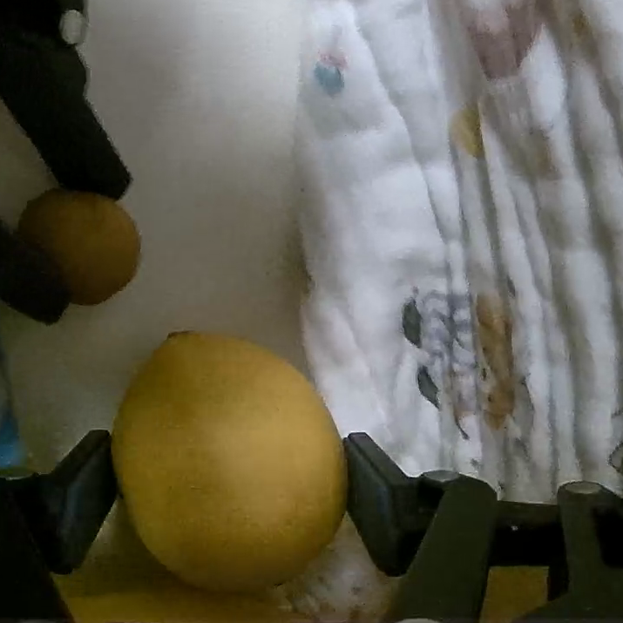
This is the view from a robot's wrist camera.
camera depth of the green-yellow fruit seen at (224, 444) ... 12.5 centimeters.
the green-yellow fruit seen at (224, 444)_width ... 5.4 centimeters.
